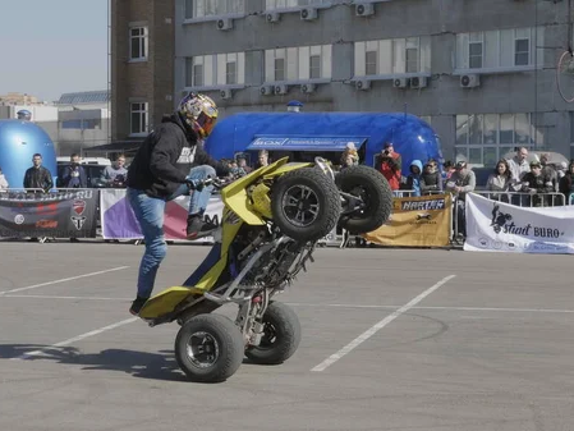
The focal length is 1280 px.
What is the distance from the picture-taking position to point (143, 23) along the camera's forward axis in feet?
214

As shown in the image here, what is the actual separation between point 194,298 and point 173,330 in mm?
2433

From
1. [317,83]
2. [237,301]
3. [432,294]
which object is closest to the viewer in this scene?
[237,301]

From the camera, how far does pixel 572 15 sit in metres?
47.5

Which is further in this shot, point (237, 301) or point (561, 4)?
point (561, 4)

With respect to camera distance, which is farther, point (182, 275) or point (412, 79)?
point (412, 79)

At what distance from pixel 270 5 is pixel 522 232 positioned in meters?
37.2

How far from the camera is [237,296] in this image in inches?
373

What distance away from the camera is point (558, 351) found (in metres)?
10.5

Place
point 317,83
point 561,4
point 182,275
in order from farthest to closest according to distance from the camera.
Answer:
point 317,83 → point 561,4 → point 182,275

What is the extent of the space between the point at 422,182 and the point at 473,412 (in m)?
17.5

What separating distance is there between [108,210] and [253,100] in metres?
34.1

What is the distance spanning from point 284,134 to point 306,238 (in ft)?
84.4

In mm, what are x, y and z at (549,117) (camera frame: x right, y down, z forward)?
(10181, -3824, 49828)

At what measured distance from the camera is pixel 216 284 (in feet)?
30.3

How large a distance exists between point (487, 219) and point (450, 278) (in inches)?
249

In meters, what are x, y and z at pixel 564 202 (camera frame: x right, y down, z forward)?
(5.11, -0.24, 23.62)

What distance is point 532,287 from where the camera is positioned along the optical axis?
16.5 metres

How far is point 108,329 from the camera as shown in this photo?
11804 millimetres

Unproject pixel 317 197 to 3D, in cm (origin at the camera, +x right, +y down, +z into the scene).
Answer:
(21, -12, 868)

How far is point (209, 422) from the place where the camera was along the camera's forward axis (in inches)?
298

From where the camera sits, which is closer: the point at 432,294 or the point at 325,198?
the point at 325,198

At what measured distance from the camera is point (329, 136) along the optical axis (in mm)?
33951
